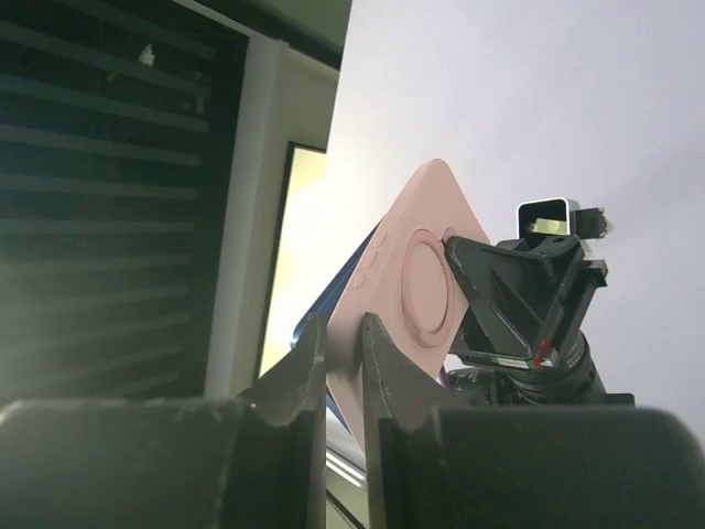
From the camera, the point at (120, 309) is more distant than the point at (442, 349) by 6 ft.
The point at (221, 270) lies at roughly 8 ft from the camera.
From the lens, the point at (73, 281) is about 6 ft away.
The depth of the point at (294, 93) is 7 ft.
